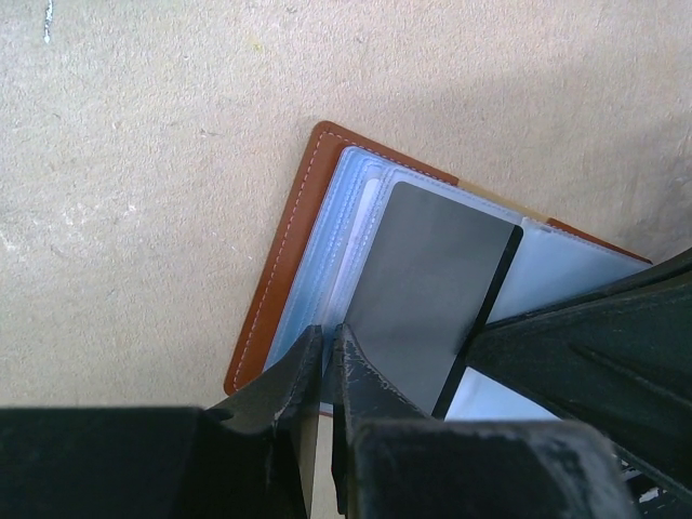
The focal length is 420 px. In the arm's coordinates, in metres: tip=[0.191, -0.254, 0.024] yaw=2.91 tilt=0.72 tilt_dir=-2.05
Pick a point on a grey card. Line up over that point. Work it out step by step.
Grey card: at (438, 253)
Where the gripper would land: (322, 323)
Gap right in the picture ≈ 0.040 m
Gap up in the picture ≈ 0.028 m
Picture right, in the arm's axes = (cos(yaw), sin(yaw)) = (cos(2.91), sin(2.91)) = (-0.973, 0.230)
Picture up, in the arm's axes = (-sin(yaw), cos(yaw)) = (-0.230, -0.973)
Move = gap right × picture right + gap up × picture up = 0.040 × (-0.973, 0.230) + 0.028 × (-0.230, -0.973) = (-0.045, -0.018) m
Goal = tip + move = (0.191, -0.254) + (-0.045, -0.018) = (0.146, -0.272) m
Distance to move = √((-0.045)² + (-0.018)²) = 0.048 m
Lined up already (within 0.02 m)? 0.048 ≥ 0.02, so no
